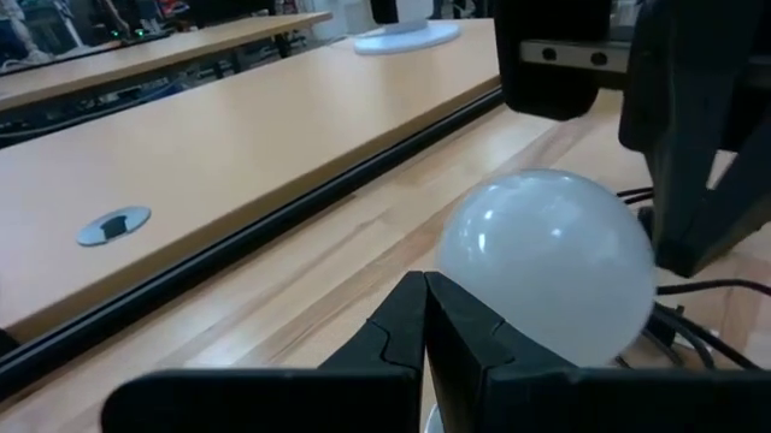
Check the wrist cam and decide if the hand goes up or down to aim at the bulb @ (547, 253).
Up.

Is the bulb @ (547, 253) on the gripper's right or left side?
Right.

